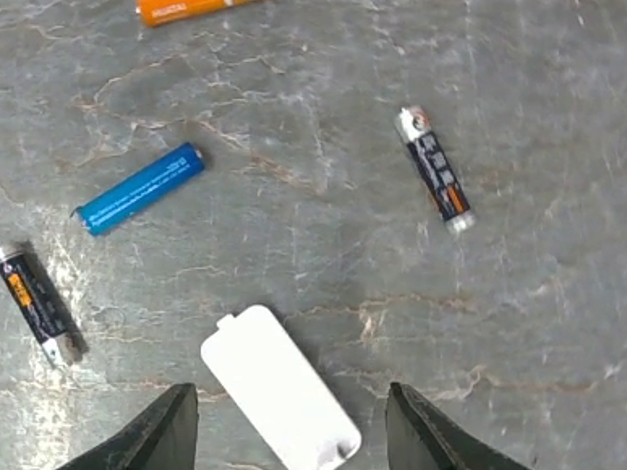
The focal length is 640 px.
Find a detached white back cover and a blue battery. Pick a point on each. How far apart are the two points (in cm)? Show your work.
Detached white back cover: pixel (253, 355), depth: about 21.2 cm
Blue battery: pixel (148, 185), depth: about 19.7 cm
Offset in the image plane: about 6.2 cm
Depth offset = 21.2 - 19.7 = 1.5 cm
Total distance = sqrt(offset in the image plane^2 + depth offset^2) = sqrt(6.2^2 + 1.5^2) = 6.4 cm
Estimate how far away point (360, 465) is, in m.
0.219
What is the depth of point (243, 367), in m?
0.213
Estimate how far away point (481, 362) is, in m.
0.216
